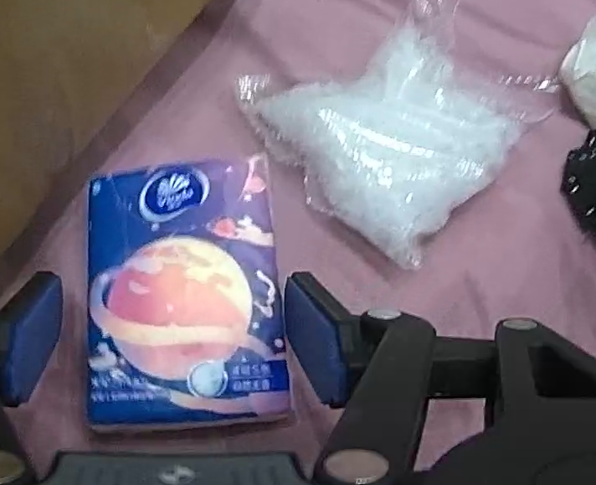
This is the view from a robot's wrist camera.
the spot at pixel 226,245 camera range ... 6.1 in
the spot at pixel 429,55 range from camera ... 7.4 in
the spot at pixel 305,310 depth (from camera) ... 5.1 in
